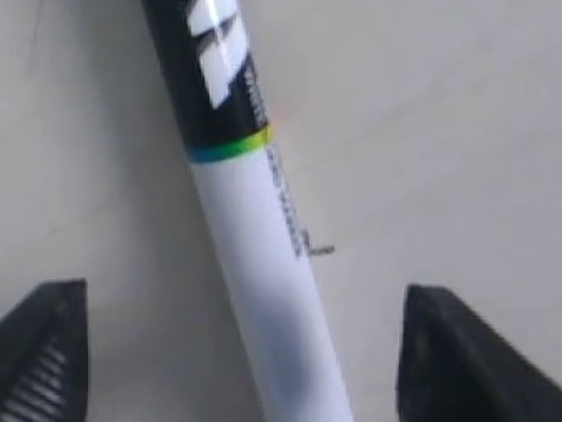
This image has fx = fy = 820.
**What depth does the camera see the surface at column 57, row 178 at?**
14.6 centimeters

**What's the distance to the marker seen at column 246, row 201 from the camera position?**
13.3 centimeters

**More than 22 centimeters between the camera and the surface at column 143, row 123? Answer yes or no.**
No

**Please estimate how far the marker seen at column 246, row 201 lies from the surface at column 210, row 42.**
2.7 centimeters

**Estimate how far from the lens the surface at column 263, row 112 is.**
13.0 centimeters

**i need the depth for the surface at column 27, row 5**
13.6 centimeters

